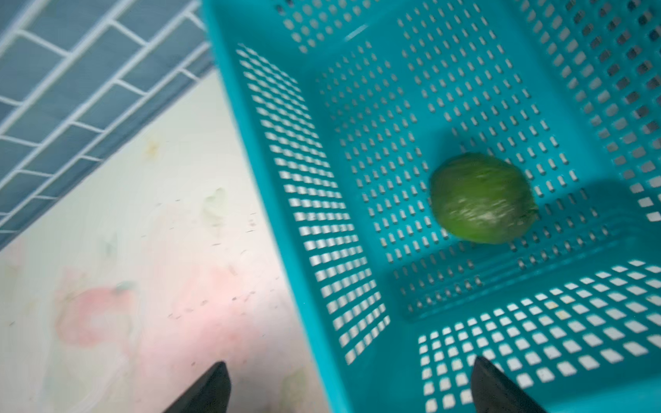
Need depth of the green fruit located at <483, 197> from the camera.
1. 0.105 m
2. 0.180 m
2
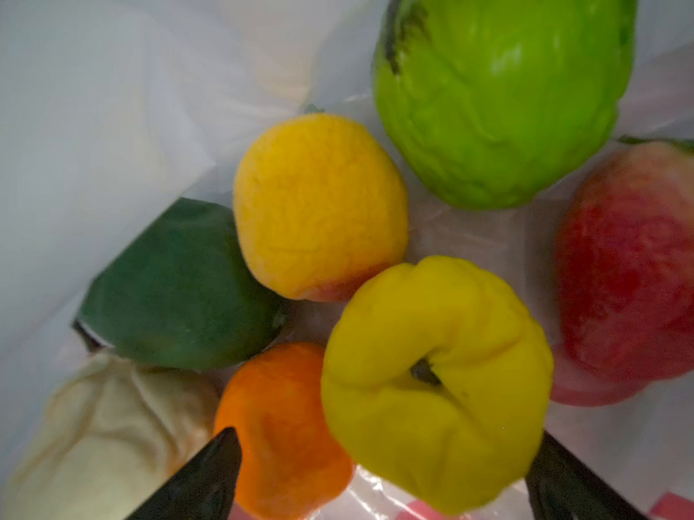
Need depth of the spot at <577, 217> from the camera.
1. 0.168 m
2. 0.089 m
2
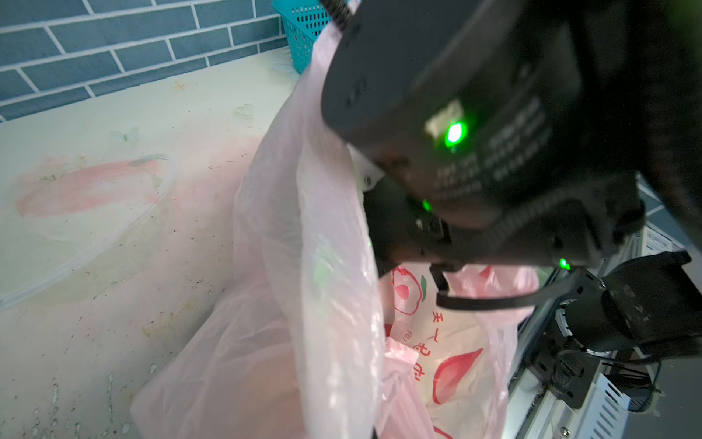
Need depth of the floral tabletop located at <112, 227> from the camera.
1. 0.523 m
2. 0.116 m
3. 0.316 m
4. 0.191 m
3
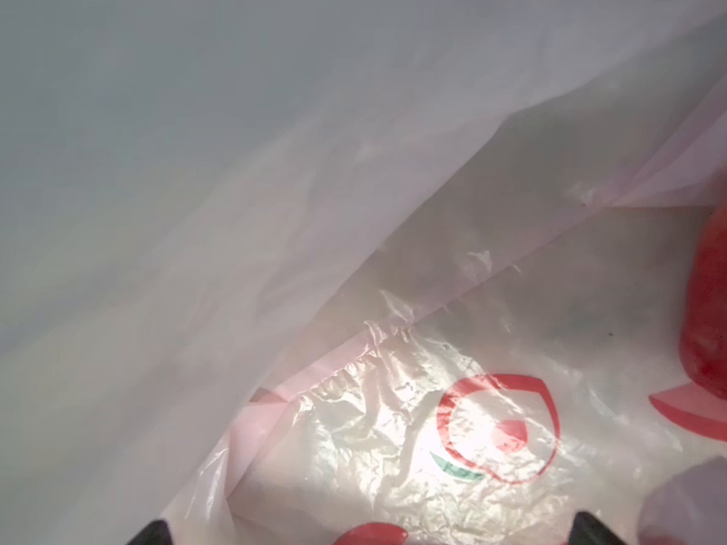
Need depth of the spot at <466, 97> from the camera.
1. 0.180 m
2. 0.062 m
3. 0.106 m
1
